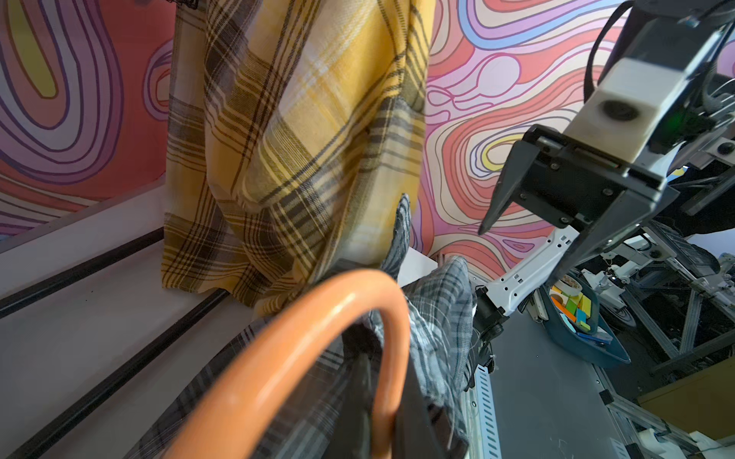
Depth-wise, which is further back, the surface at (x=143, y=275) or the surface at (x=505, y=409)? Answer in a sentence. The surface at (x=505, y=409) is further.
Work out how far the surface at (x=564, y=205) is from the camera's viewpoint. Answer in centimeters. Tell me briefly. Looks like 23.7 cm.
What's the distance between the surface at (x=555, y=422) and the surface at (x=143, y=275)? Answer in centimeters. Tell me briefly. ~84.8 cm
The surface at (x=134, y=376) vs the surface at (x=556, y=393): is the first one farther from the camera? nope
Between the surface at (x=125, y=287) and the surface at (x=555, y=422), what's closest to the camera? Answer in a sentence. That would be the surface at (x=125, y=287).
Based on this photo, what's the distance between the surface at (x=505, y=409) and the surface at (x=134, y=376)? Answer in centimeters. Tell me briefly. 63.5 cm
